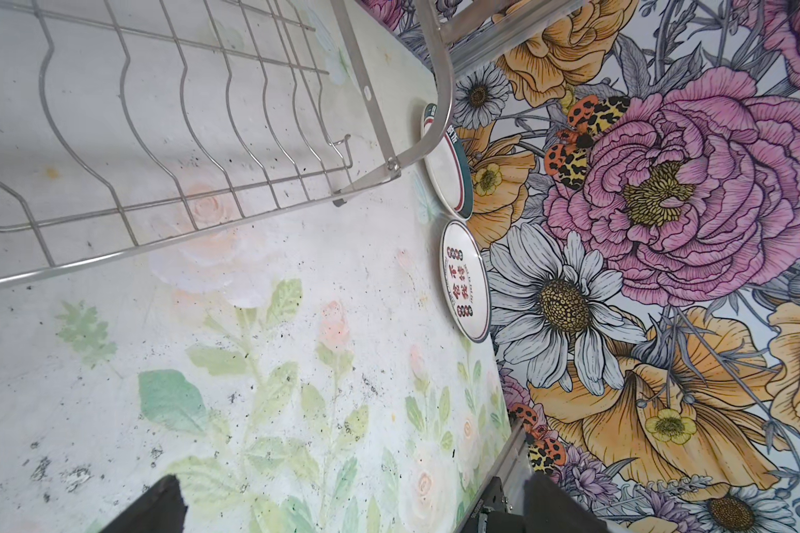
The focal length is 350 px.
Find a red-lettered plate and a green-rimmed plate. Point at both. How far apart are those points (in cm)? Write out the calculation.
Red-lettered plate: pixel (465, 289), depth ≈ 63.0 cm
Green-rimmed plate: pixel (448, 160), depth ≈ 67.8 cm
Difference across the image ≈ 23.8 cm
Depth difference = 67.8 - 63.0 = 4.8 cm
Distance = √(difference across the image² + depth difference²) = √(23.8² + 4.8²) = 24.3 cm
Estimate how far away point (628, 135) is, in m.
0.61
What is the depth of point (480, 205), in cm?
78.0
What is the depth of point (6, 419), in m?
0.16
